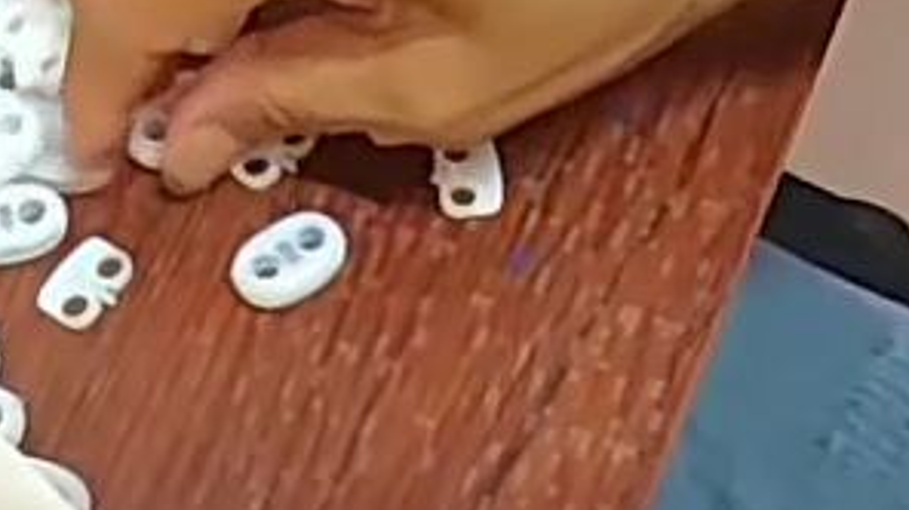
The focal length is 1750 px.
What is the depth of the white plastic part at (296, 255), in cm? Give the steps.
Edge pixels: (236, 294), (343, 228)
True size: about 2.4 cm
Size in pixels = sqrt((343 - 236)^2 + (294 - 228)^2) = 126 px
Distance from the camera = focal length * true size / size in pixels = 1750 * 2.4 / 126 = 33.3 cm
